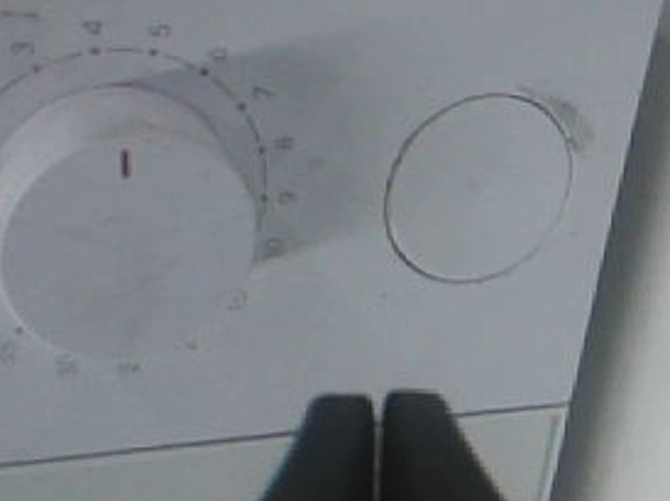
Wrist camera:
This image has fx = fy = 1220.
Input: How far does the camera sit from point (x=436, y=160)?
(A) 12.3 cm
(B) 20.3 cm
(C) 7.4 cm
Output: (B)
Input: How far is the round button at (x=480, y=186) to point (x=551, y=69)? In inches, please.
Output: 0.9 in
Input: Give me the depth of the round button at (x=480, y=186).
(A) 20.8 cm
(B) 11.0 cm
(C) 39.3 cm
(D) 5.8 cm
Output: (A)
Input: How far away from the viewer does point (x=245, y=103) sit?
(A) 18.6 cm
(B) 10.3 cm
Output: (A)
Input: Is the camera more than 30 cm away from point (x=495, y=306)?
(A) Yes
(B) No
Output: (B)
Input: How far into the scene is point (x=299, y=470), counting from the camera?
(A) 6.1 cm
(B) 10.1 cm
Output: (B)
